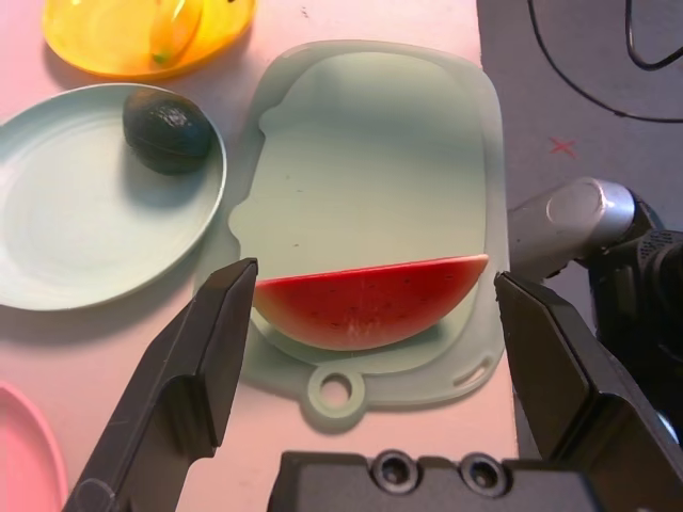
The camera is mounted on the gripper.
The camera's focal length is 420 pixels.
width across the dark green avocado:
61 mm
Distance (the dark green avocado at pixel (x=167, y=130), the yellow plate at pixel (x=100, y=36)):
196 mm
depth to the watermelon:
221 mm
